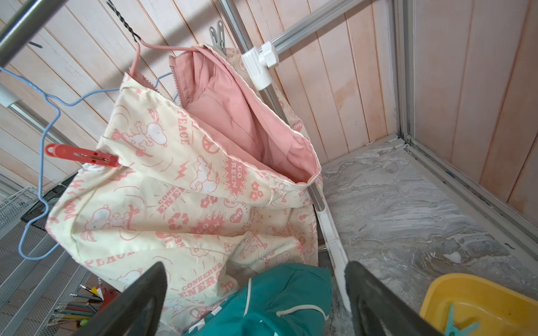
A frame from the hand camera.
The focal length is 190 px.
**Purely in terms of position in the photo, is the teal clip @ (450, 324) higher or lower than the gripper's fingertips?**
lower

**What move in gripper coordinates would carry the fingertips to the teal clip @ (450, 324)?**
right by 11.1 in, down by 9.1 in and forward by 3.6 in

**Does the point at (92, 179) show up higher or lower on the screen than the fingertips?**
higher

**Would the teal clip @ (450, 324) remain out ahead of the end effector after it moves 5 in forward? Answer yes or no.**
no

